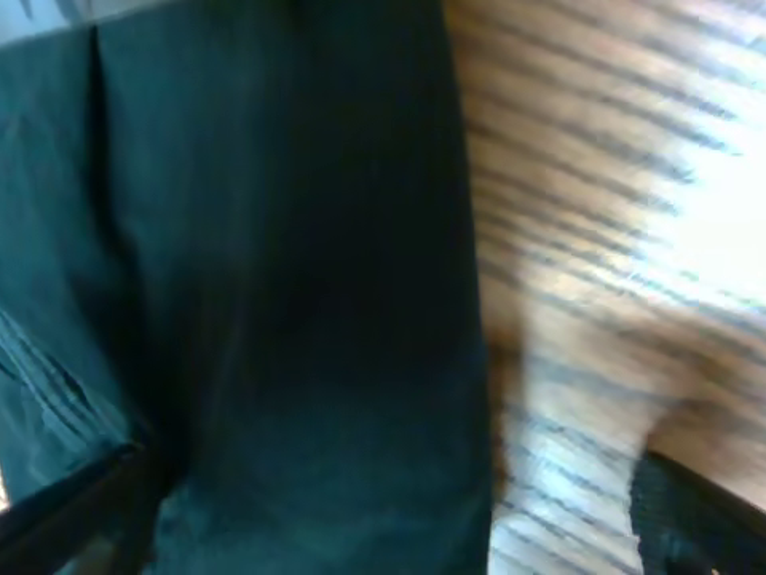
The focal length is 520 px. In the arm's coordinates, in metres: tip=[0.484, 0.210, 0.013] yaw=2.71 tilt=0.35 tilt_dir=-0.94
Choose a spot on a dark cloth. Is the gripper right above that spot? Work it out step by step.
Dark cloth: pixel (281, 272)
Going straight down, the gripper lands at: (401, 453)
Offset right in the picture ≈ -0.023 m
Offset up in the picture ≈ 0.036 m
Picture right, in the arm's axes = (cos(yaw), sin(yaw)) = (cos(2.71), sin(2.71)) = (-0.908, 0.418)
Picture up, in the arm's axes = (-sin(yaw), cos(yaw)) = (-0.418, -0.908)
Move = offset right * picture right + offset up * picture up = -0.023 * (-0.908, 0.418) + 0.036 * (-0.418, -0.908) = (0.006, -0.042) m
Goal = tip + move = (0.484, 0.210) + (0.006, -0.042) = (0.490, 0.168) m
Length of the move = sqrt(0.006^2 + (-0.042)^2) = 0.042 m
Lined up (within 0.02 m)? 0.042 >= 0.02, so no
